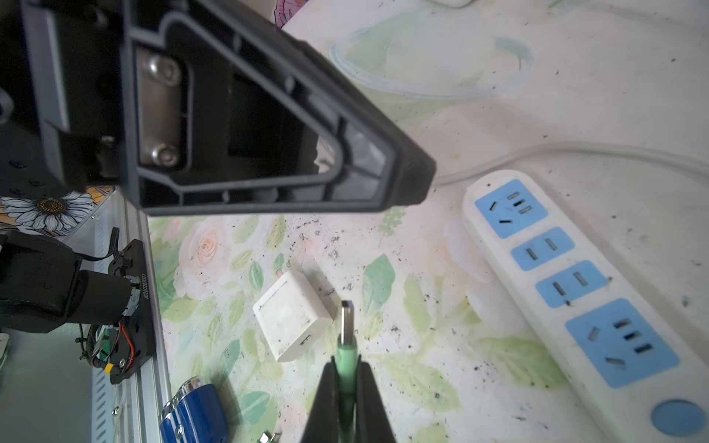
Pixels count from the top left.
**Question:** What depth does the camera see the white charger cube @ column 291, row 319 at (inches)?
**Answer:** 8.6

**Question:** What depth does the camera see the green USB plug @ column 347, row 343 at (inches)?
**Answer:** 3.4

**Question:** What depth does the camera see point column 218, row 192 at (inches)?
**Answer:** 3.1

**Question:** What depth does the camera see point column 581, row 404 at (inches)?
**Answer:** 6.1

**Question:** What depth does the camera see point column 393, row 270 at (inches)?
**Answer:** 9.0

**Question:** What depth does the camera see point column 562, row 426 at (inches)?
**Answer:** 6.1

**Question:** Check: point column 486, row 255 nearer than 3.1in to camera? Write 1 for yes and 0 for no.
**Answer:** 0

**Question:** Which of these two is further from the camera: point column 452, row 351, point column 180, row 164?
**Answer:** point column 452, row 351

